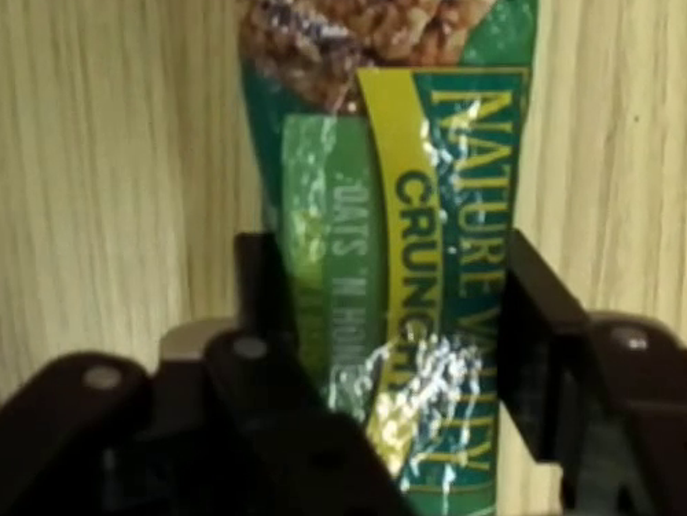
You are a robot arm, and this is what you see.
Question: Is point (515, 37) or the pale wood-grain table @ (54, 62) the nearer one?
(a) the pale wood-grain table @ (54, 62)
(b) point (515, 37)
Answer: b

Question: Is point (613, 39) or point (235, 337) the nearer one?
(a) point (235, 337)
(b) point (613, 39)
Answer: a

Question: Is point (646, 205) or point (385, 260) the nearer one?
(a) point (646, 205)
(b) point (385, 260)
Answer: b

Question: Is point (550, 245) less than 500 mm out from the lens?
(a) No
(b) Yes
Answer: b

